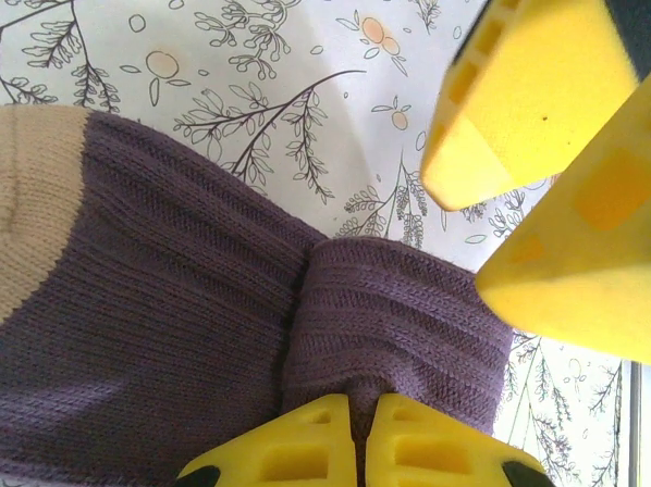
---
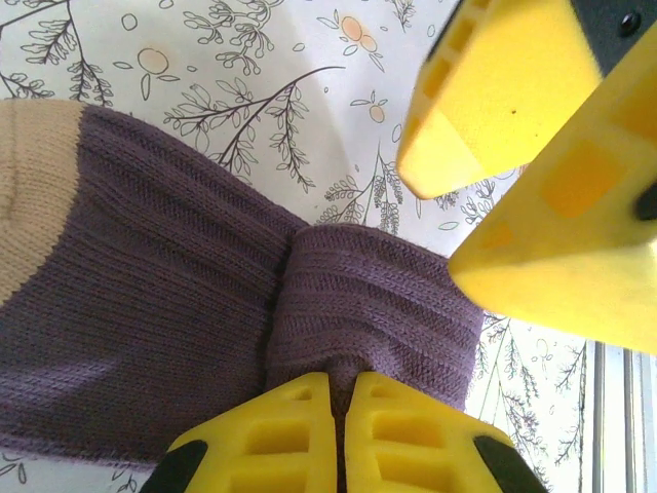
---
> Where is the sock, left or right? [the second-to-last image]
left
